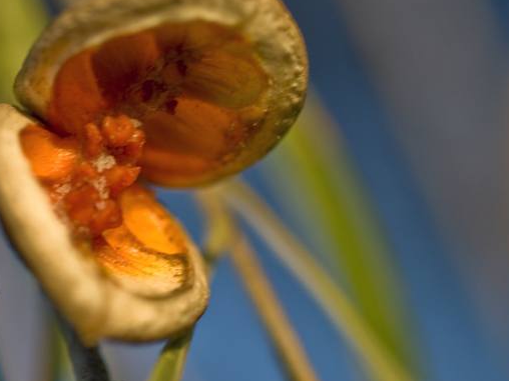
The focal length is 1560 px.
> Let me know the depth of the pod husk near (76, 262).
0.071 m
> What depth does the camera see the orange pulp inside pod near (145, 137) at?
0.083 m
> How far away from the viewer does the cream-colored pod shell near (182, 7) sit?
0.074 m
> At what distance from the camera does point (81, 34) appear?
0.075 m
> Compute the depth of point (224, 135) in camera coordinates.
0.083 m
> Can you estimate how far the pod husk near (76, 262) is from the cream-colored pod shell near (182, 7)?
0.013 m
